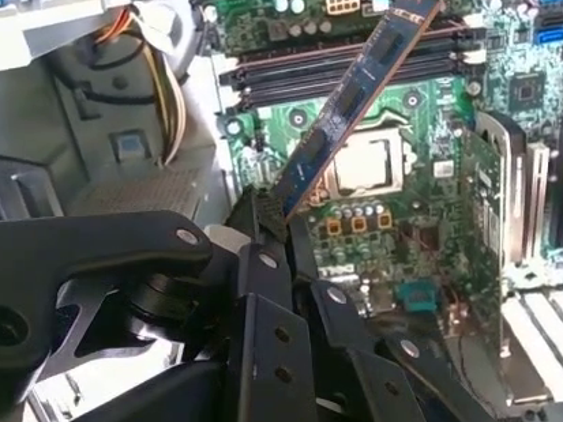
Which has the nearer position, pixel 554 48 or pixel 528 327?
pixel 554 48

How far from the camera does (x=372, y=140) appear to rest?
1.210 feet

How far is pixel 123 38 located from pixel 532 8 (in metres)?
0.25

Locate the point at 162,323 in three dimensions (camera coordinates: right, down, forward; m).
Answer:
(-0.024, 0.023, 0.108)

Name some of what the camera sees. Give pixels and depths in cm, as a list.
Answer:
- green motherboard [438,229]: 40.3 cm

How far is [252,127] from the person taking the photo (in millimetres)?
368

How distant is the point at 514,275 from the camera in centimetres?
42.1

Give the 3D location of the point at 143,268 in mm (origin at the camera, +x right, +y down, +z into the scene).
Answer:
(-26, 11, 100)

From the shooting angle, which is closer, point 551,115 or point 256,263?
point 256,263

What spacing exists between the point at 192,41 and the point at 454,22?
160mm

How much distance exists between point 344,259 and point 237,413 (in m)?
0.35

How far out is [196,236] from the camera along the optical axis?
11.6cm

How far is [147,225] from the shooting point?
0.11 m

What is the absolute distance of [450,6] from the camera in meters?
0.34

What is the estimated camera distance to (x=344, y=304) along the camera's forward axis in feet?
0.40

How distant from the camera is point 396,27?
14.9cm

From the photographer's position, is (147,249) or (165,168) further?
(165,168)

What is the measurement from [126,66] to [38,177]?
15.0 cm
